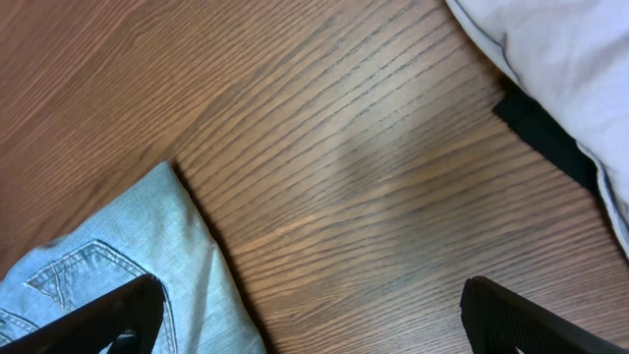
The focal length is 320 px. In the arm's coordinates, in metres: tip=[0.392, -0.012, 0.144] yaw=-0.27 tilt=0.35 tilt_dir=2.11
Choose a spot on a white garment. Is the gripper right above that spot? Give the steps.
White garment: at (555, 42)
Spot straight below the gripper: (365, 186)
Offset right in the image ~ 0.096 m
Offset up in the image ~ 0.089 m
Image right, in the arm's axes = (cos(yaw), sin(yaw)) = (cos(-0.27), sin(-0.27)) = (0.964, -0.267)
Image up, in the arm's axes = (-sin(yaw), cos(yaw)) = (0.267, 0.964)
Move = offset right * image right + offset up * image up = 0.096 * (0.964, -0.267) + 0.089 * (0.267, 0.964) = (0.116, 0.060) m
Target = tip + move = (0.392, -0.012) + (0.116, 0.060) = (0.508, 0.048) m
Length of the move = sqrt(0.116**2 + 0.060**2) = 0.131 m
Lined up (within 0.02 m)? 0.131 >= 0.02, so no
